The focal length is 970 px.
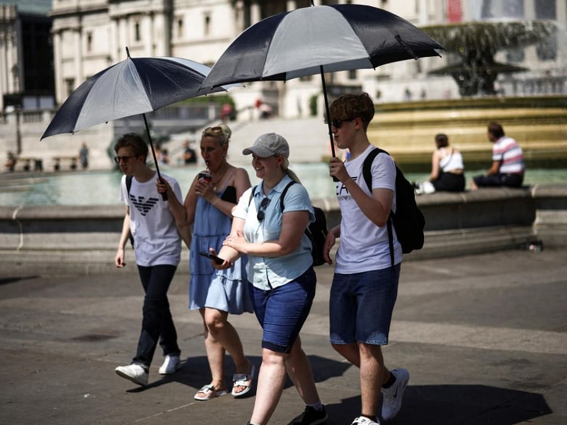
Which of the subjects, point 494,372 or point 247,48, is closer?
point 247,48

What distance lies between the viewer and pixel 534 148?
20.5 meters

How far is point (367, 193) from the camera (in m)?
5.65

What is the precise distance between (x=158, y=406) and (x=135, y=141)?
208 cm

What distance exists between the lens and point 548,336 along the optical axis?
840 centimetres

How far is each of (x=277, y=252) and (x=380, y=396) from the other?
1053 millimetres

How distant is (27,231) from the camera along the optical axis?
45.1ft

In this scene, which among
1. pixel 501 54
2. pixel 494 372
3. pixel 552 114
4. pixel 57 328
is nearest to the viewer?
pixel 494 372

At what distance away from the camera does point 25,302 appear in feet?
37.5

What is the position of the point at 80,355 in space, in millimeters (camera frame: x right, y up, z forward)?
(-1769, -1248, 8484)

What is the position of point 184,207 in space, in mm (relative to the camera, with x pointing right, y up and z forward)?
(-754, 38, 7369)

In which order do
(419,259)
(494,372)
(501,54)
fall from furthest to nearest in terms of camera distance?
1. (501,54)
2. (419,259)
3. (494,372)

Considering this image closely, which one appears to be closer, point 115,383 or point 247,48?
point 247,48

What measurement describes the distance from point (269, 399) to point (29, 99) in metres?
64.3

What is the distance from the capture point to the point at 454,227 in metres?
13.5

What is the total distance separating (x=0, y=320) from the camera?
1039 centimetres

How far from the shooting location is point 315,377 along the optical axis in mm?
7502

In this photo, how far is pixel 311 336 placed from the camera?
9.06 meters

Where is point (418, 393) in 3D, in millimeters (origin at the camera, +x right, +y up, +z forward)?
(950, -1276, 6856)

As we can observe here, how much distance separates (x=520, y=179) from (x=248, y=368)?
8012 millimetres

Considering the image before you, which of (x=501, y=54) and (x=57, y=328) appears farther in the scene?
(x=501, y=54)

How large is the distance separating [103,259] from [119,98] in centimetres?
650

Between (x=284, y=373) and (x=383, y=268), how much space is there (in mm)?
859
